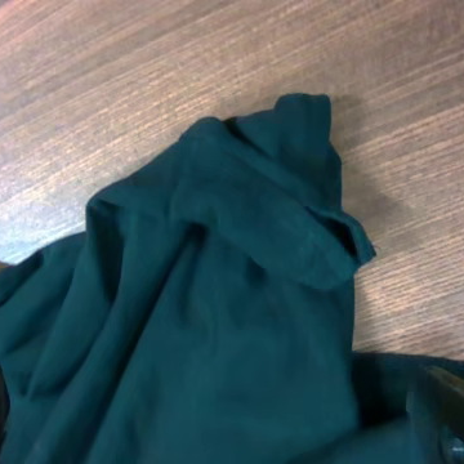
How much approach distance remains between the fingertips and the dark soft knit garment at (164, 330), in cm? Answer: I'd say 13.1 cm.
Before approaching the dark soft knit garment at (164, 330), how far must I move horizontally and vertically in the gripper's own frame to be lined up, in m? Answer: The gripper should go 0.032 m left and 0.087 m down.
